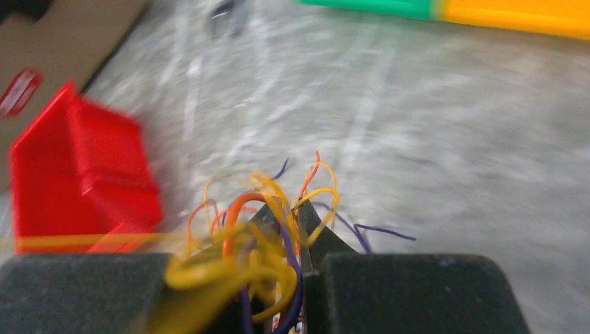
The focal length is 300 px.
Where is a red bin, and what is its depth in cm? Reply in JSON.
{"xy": [85, 187], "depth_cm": 25.2}
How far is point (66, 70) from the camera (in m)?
0.404
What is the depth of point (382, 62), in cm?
23.7
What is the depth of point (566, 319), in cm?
15.8
